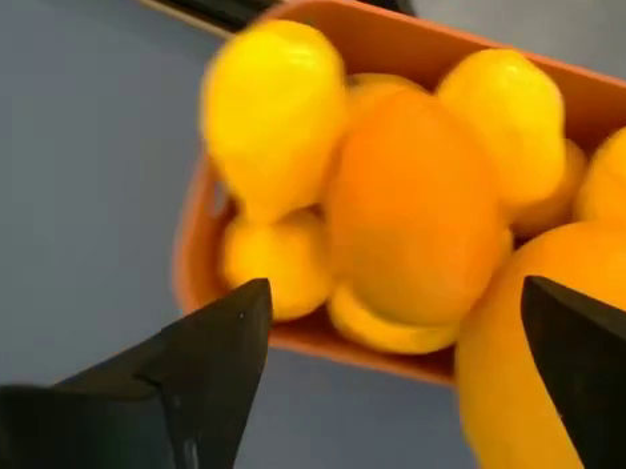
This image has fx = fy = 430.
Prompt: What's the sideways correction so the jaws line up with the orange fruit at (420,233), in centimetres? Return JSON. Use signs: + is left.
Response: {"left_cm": -1.0}

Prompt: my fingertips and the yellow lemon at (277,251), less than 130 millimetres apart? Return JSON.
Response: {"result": true}

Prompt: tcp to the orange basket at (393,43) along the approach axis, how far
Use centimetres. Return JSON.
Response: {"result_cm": 10.4}

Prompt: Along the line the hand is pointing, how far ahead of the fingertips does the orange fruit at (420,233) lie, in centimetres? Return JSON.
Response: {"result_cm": 3.1}

